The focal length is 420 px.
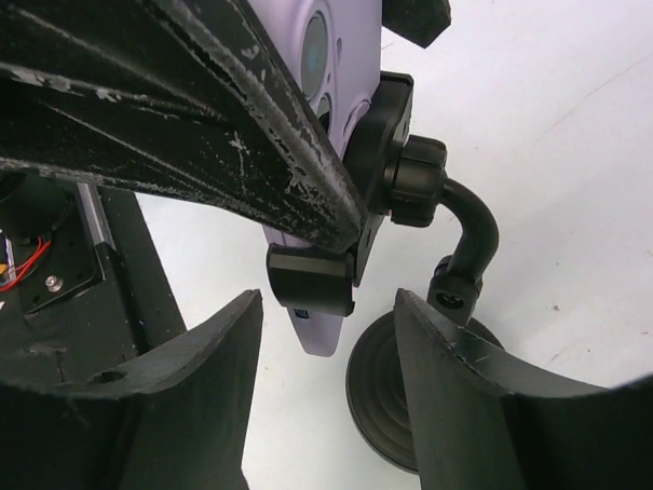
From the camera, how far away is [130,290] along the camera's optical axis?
37.2cm

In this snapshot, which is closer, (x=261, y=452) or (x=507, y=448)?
(x=507, y=448)

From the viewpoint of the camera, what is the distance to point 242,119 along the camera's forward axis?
0.229 ft

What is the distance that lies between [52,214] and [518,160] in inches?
16.75

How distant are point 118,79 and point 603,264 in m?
0.346

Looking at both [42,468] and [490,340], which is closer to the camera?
[42,468]

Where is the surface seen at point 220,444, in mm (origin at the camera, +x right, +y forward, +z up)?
(-24, 94, -45)

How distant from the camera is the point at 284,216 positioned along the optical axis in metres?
0.089

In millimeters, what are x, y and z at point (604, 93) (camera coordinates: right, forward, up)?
(265, 396, 144)

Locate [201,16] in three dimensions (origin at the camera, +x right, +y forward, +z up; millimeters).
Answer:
(-17, 56, 30)

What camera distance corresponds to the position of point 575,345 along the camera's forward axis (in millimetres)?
286

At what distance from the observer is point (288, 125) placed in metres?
0.071

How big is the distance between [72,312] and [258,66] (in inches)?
14.53

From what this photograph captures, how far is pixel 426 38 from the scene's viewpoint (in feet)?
0.444

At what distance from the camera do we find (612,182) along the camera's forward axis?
34.6 centimetres

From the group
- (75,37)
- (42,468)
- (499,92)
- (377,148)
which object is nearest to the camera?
(42,468)

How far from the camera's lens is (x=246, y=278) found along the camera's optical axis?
14.07 inches

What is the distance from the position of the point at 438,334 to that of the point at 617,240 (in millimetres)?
297

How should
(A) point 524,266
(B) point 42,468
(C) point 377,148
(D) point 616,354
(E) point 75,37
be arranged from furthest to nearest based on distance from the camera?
(A) point 524,266
(D) point 616,354
(C) point 377,148
(E) point 75,37
(B) point 42,468

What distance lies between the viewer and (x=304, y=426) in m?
0.289

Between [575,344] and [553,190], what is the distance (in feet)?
0.438

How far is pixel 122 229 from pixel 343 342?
0.247 meters

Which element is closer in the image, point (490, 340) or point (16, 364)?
point (490, 340)
